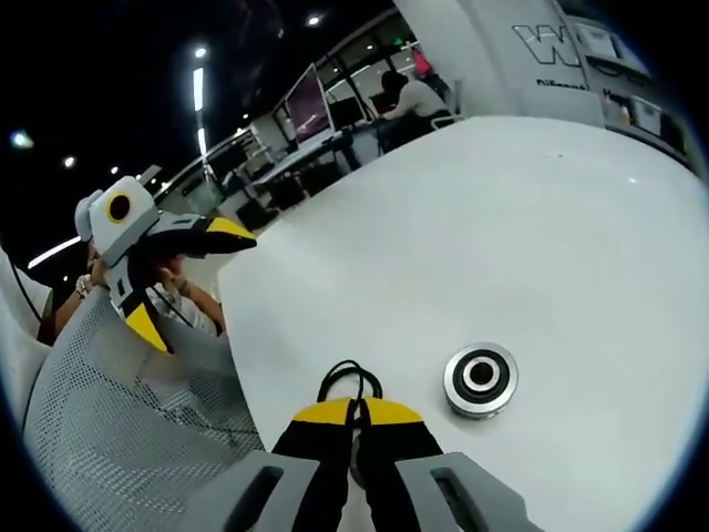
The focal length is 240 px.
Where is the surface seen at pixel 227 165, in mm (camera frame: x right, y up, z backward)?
(-2025, 1816, -2917)

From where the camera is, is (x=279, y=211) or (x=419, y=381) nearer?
(x=419, y=381)

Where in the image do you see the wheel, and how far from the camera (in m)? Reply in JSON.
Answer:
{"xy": [480, 379], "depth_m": 0.100}

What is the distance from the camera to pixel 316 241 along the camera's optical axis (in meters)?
0.343

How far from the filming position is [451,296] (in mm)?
171

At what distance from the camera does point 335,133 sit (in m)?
0.546

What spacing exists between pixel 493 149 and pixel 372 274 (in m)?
0.418

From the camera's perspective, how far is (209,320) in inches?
29.57

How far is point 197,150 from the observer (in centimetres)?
353.8

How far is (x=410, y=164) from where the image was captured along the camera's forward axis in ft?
1.501

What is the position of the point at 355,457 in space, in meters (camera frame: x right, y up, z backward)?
(-0.001, -0.089, -0.096)

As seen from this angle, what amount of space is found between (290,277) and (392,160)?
0.436m

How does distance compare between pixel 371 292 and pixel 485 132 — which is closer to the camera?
pixel 371 292

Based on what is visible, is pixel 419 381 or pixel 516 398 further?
pixel 419 381

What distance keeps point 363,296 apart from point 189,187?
5551 millimetres

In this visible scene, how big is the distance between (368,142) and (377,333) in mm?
2077

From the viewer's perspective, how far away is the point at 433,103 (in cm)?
152.2

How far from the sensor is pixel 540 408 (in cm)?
8.6
